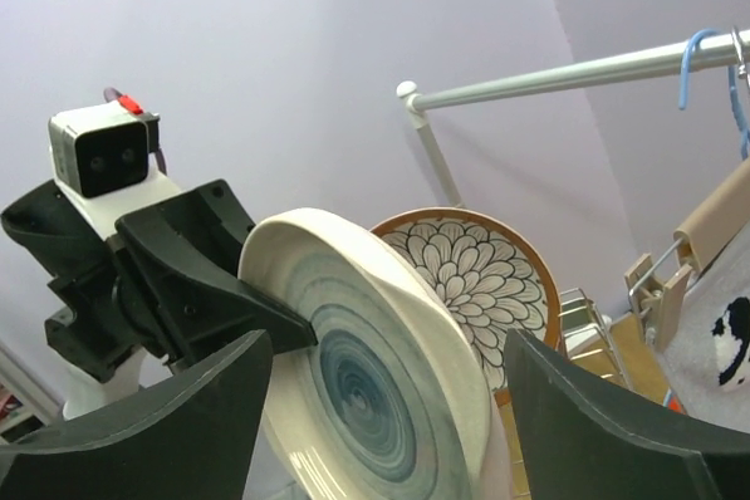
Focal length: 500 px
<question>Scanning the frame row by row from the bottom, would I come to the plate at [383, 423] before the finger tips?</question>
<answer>Yes.</answer>
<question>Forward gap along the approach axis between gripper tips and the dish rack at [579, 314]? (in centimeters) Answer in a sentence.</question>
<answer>Moving straight along its axis, the tool tip reaches the level of the dish rack at [579, 314] after 16.6 cm.</answer>
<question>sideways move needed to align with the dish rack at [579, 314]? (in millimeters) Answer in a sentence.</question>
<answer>Seen from the wrist camera, the dish rack at [579, 314] is offset from the fingertips by 158 mm to the right.</answer>
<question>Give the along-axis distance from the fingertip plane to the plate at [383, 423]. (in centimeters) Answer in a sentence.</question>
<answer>Depth-wise, along the approach, the plate at [383, 423] lies in front of the fingers by 1.4 cm.</answer>
